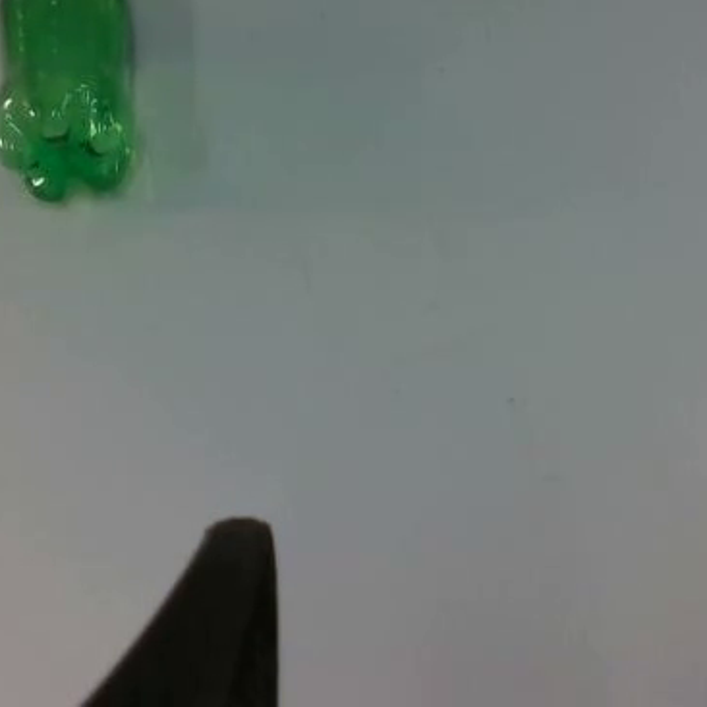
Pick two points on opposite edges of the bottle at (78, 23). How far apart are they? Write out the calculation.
Physical size: about 6.1 cm
Edge pixels: (2, 23), (130, 23)
Apparent size = 130 - 2 = 128 px
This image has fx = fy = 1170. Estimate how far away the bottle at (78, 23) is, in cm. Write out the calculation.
Depth = focal length * physical size / apparent size = 1170 * 6.1 / 128 = 55.8 cm
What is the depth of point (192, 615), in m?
0.093
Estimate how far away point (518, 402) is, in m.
0.467
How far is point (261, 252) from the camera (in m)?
0.523
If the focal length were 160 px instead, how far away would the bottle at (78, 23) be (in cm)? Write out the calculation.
Depth = focal length * physical size / apparent size = 160 * 6.1 / 128 = 7.6 cm
